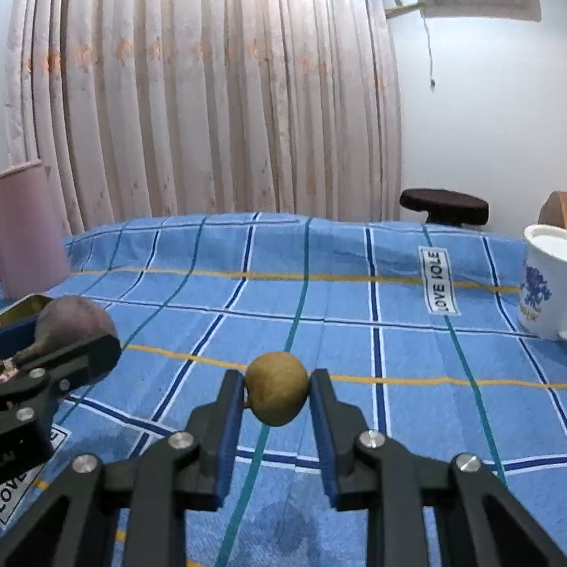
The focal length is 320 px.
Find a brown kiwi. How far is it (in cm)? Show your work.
Position in the image: (275, 376)
Endpoints: (275, 352), (279, 426)
Span in the image = √((279 - 275)² + (426 - 352)²) = 74 px
Real span ≈ 2.8 cm
Depth = focal length · real span / span in the image = 320 · 2.8 / 74 = 12.1 cm
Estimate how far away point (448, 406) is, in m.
0.192
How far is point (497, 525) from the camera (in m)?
0.045
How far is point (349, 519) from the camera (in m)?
0.134
